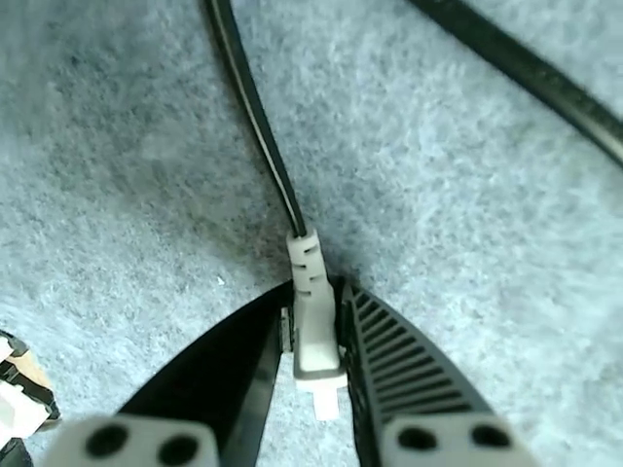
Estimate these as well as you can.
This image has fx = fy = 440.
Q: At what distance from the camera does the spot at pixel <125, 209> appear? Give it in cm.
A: 13.2 cm
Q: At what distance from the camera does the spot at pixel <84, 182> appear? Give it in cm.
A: 13.1 cm
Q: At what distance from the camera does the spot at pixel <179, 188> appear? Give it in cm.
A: 12.0 cm
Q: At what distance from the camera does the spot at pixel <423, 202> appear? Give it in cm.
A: 9.8 cm
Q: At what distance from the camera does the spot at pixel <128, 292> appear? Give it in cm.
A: 15.4 cm
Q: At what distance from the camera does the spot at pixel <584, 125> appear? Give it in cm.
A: 7.8 cm
